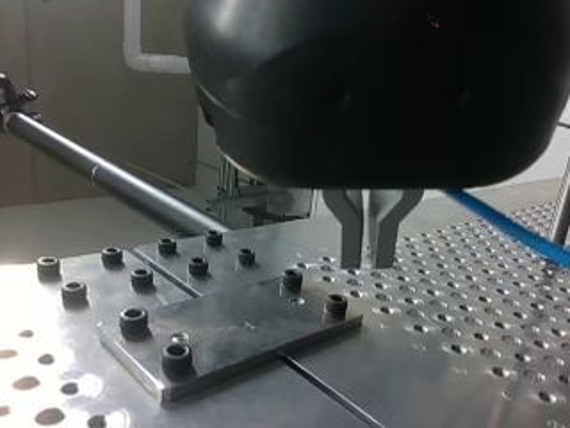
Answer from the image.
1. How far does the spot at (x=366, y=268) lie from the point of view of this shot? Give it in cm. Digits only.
30.3
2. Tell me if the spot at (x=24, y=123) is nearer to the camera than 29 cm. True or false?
false
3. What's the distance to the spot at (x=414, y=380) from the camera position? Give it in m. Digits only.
0.202
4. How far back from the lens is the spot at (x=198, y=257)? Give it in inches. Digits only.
10.9
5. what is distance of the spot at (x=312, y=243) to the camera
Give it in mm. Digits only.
334
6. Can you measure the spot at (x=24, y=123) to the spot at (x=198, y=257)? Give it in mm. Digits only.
513
